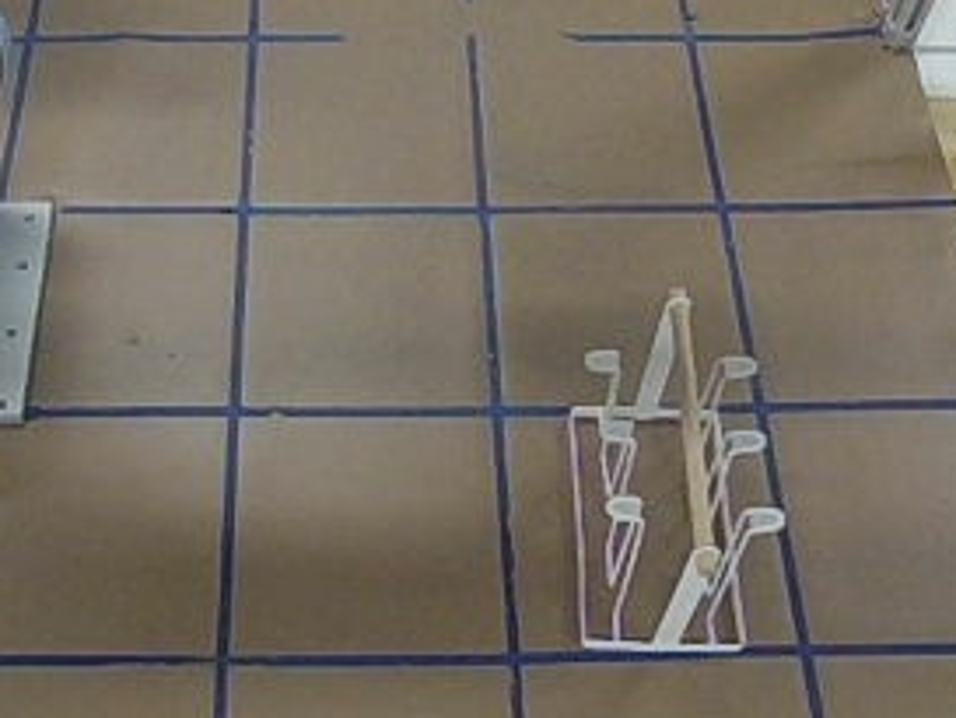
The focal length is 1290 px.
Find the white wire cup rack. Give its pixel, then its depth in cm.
(663, 530), 111.5 cm
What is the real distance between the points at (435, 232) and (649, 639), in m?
0.466
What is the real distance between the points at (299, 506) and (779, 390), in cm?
45.4
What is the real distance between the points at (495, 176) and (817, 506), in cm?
46.2
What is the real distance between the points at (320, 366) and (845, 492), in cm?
48.4
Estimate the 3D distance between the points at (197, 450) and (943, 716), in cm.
66.1
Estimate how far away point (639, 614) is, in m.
1.076
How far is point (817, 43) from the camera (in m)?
1.407
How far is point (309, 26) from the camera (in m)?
1.434
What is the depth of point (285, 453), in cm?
115.8
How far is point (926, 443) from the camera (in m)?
1.157
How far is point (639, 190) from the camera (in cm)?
130.7
